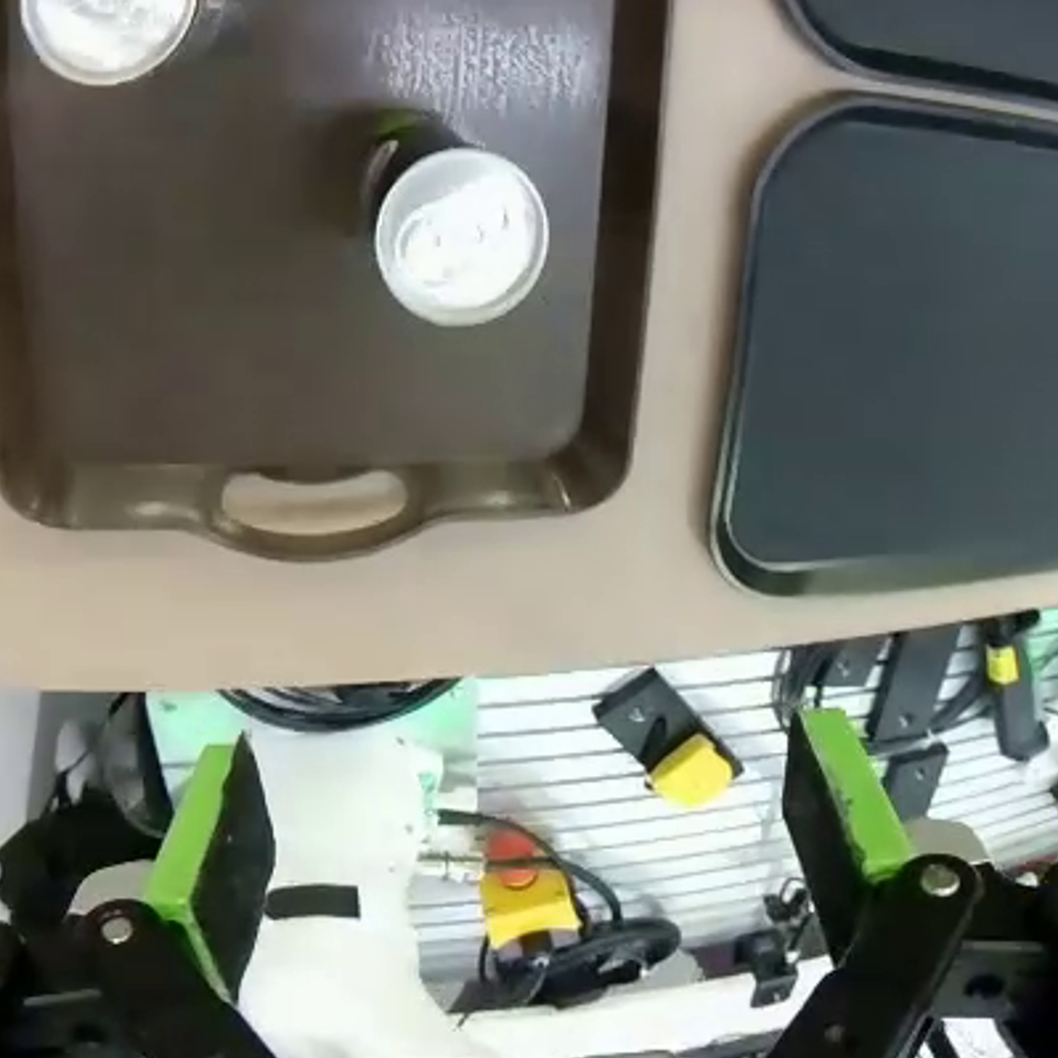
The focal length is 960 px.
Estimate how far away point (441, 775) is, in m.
0.72
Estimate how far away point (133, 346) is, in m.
0.39
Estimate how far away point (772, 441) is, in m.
0.47
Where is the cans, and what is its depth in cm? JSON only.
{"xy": [462, 237], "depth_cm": 27.7}
